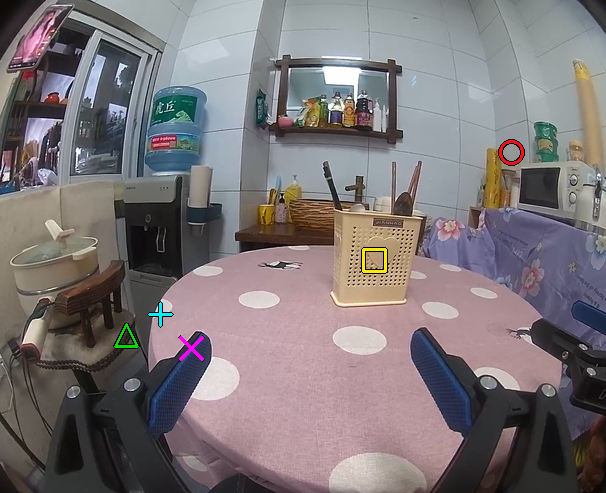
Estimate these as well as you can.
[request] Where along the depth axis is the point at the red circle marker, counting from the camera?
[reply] 101.5 centimetres
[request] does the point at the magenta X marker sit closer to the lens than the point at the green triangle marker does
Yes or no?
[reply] yes
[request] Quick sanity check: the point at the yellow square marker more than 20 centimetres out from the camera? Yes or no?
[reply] yes
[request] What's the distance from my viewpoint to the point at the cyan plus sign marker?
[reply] 33.0 centimetres
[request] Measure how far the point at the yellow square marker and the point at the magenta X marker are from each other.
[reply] 33.8 centimetres
